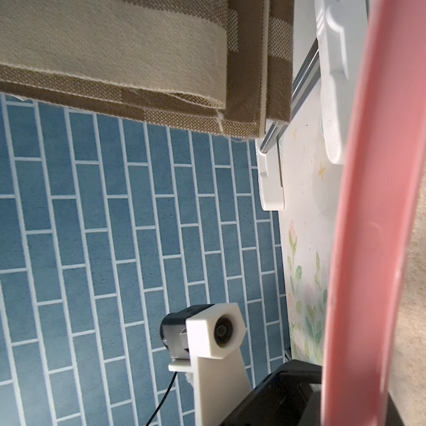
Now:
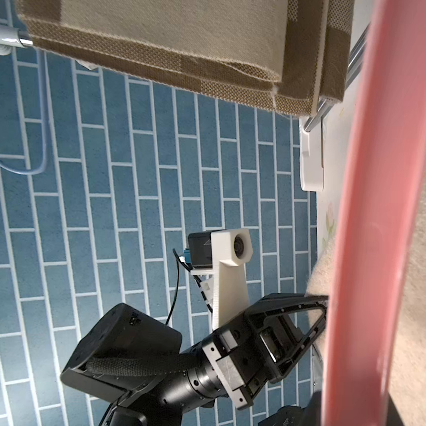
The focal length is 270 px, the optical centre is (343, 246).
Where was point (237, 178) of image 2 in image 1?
[195, 203]
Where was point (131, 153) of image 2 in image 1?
[74, 185]
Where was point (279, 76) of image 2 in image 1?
[223, 104]
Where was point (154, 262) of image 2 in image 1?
[106, 298]
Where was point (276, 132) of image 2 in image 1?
[233, 155]
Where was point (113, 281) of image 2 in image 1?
[58, 324]
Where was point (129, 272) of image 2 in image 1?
[76, 312]
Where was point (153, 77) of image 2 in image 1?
[92, 107]
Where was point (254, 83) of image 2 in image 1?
[199, 110]
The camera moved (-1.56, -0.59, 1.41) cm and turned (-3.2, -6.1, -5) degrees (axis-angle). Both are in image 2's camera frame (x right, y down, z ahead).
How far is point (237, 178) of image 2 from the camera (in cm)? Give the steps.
Match in image 1: (195, 203)
Lens distortion: small
Corrected for the turn = (195, 203) rotated by (3.2, 6.1, 5) degrees = (234, 179)
Disparity in x = 234 - 237 = -3 px, too small to triangulate
Depth by eye: about 63.6 cm
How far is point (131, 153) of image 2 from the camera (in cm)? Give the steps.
Match in image 1: (74, 185)
Lens distortion: small, but non-square pixels can throw off triangulation
Depth by eye: about 55.4 cm
